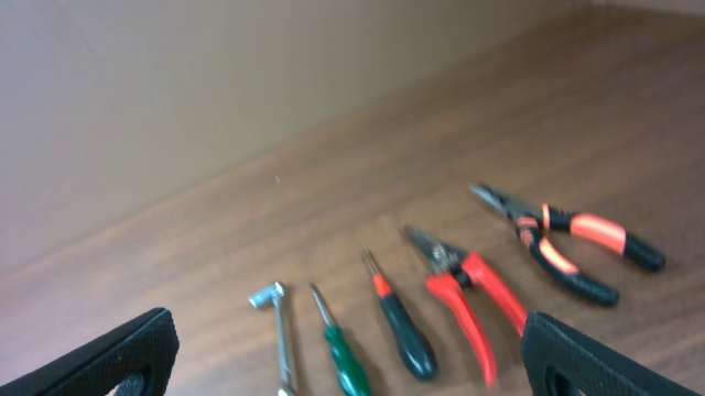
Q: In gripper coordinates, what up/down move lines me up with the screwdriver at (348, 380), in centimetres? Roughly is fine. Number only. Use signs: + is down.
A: 15
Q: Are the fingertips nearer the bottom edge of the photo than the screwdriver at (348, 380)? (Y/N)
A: N.
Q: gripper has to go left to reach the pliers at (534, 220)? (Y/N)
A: N.
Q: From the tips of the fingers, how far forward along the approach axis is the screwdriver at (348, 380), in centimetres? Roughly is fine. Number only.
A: 10
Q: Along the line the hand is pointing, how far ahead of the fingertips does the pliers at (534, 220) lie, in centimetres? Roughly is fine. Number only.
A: 20
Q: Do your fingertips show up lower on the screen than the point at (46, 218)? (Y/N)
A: Y.
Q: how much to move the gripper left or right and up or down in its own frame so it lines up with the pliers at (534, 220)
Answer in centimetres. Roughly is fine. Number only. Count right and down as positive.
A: (16, 7)
